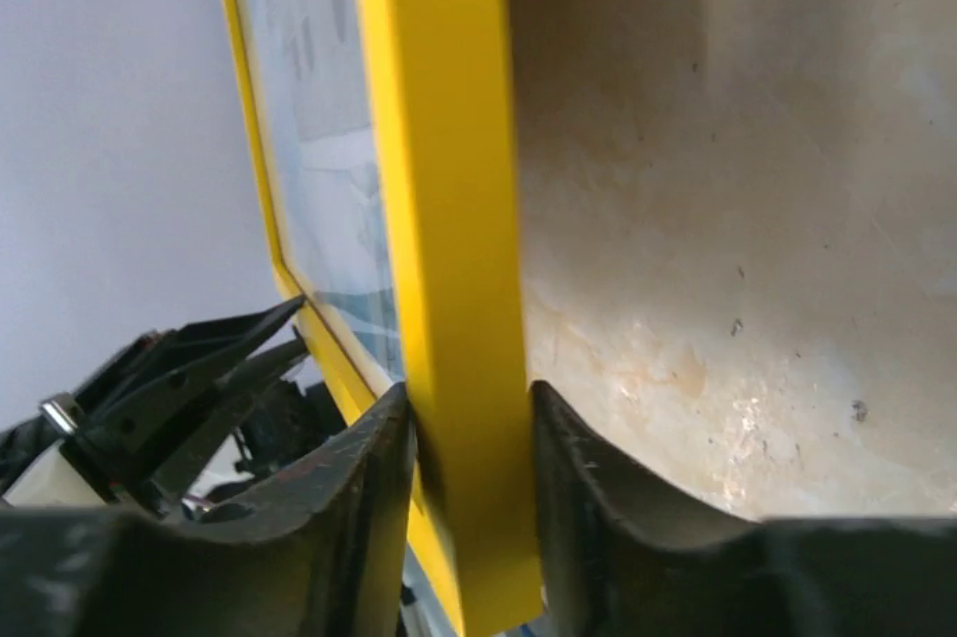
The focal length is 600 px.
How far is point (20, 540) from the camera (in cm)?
3.3
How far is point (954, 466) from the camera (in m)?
0.129
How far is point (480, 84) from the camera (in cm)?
9.9
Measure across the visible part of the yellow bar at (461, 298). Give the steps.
True size ≈ 2.3 cm
Opposite edges: (397, 304), (519, 294)
Size in the image = √((519 − 397)² + (304 − 294)²) = 122 px
